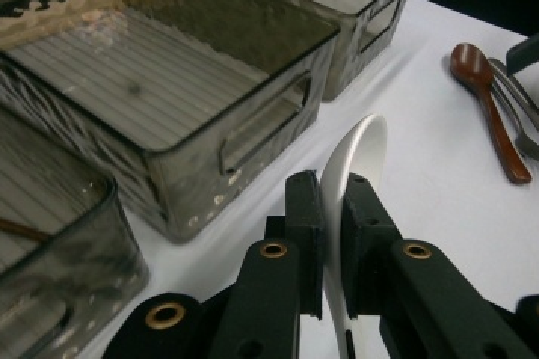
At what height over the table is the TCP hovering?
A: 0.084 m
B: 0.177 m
A
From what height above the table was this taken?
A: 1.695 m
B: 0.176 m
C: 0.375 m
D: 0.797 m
B
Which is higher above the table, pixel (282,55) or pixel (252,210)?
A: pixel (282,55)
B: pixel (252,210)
A
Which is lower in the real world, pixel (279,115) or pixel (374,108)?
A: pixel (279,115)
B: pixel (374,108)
B
